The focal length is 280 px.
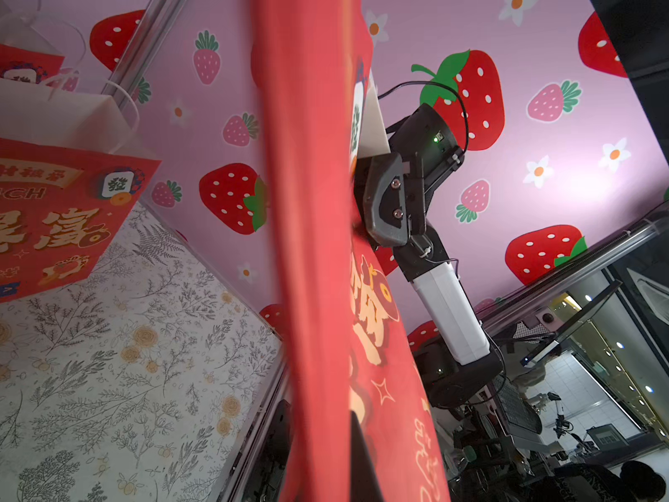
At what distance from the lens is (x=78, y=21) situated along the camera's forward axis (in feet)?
1.755

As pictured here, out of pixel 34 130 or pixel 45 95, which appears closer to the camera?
pixel 34 130

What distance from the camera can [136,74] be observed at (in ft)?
2.168

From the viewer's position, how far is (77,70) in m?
0.598

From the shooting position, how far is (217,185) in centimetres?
72.3

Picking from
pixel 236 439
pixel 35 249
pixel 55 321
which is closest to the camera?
pixel 35 249

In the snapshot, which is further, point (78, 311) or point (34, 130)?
point (78, 311)

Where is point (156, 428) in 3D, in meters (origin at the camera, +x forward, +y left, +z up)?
(0.439, 0.274, -0.257)

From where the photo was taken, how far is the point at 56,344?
16.52 inches

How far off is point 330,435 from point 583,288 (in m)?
0.806

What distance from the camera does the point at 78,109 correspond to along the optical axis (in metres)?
0.360

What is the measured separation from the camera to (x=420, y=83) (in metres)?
0.572

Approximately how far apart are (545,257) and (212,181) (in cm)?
81.9

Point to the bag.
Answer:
(316, 260)

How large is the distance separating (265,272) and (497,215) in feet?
1.936

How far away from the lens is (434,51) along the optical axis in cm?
55.1

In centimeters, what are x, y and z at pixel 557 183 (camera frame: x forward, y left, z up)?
(57.5, -47.2, 13.4)

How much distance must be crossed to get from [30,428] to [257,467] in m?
0.477
